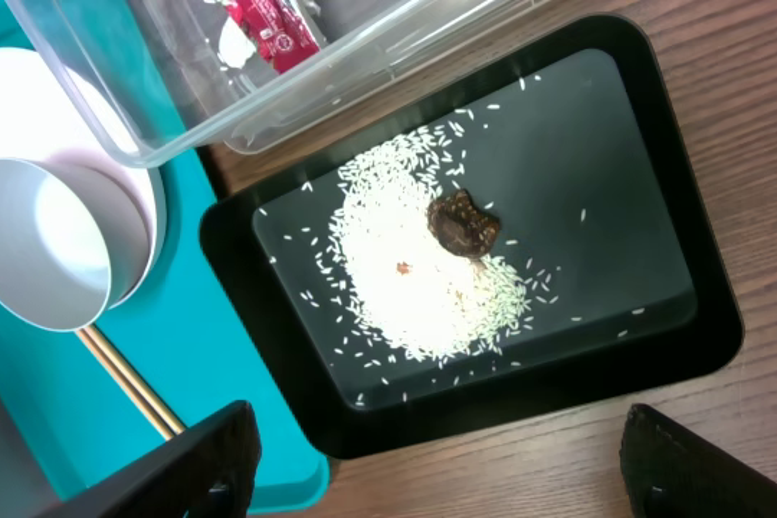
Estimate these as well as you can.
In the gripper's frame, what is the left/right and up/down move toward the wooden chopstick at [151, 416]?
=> Go 24.3 cm left and 21.3 cm down.
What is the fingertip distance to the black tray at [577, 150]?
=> 20.3 cm in a straight line.
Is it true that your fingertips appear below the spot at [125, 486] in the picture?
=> No.
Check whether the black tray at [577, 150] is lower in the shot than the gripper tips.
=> No.
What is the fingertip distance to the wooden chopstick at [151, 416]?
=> 39.4 cm in a straight line.
